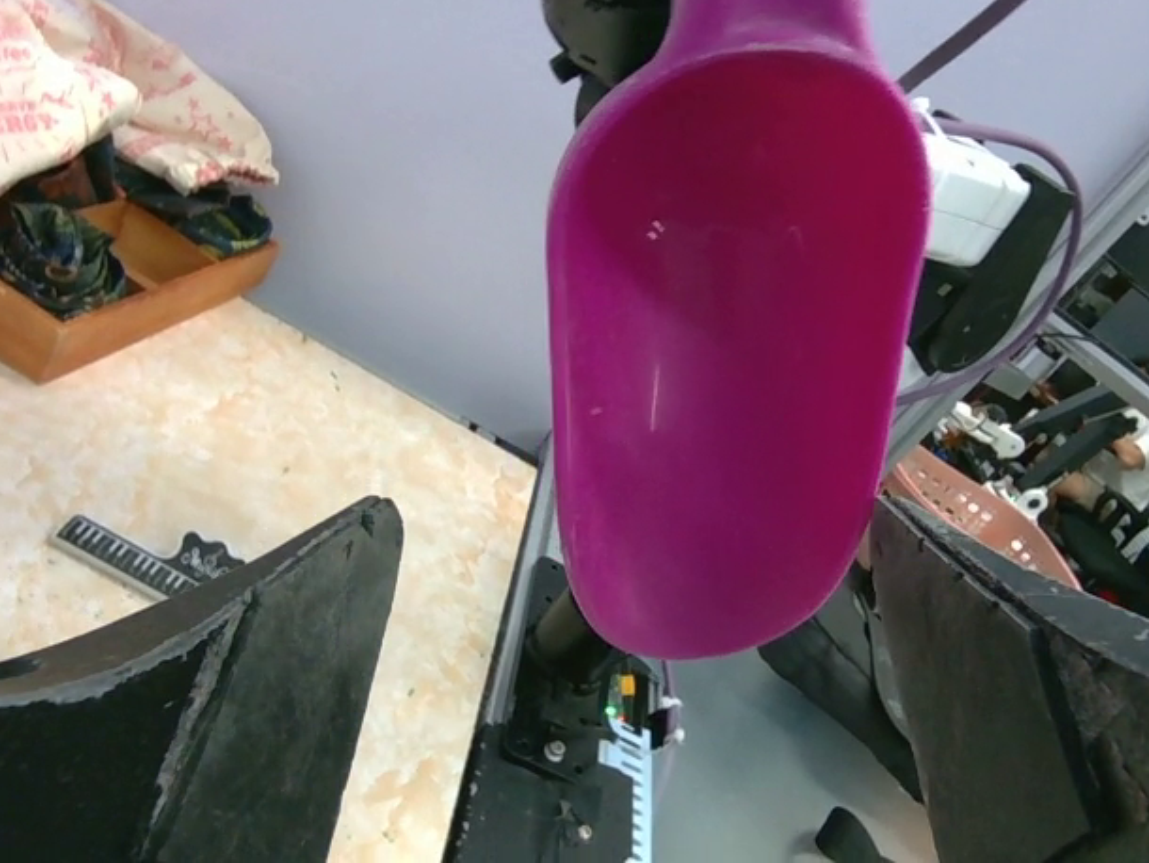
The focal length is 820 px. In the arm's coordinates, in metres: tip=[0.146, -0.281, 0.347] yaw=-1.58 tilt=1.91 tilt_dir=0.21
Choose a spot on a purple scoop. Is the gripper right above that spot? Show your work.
Purple scoop: pixel (737, 236)
Where the gripper would land: (631, 516)
Offset right in the image: about -0.014 m, after correcting for the viewing angle (in raw pixels, the point is right of the landing spot)
Offset up in the image: about -0.004 m
Image right, in the arm's axes = (cos(yaw), sin(yaw)) = (cos(-1.58), sin(-1.58)) = (-0.009, -1.000)
Image up, in the arm's axes = (-sin(yaw), cos(yaw)) = (1.000, -0.009)
Move = offset right * image right + offset up * image up = -0.014 * (-0.009, -1.000) + (-0.004) * (1.000, -0.009) = (-0.004, 0.014) m
New position = tip + move = (0.146, -0.281) + (-0.004, 0.014) = (0.142, -0.267) m
Distance to move = sqrt((-0.004)^2 + 0.014^2) = 0.015 m
Lined up (within 0.02 m)? 0.015 < 0.02, so yes
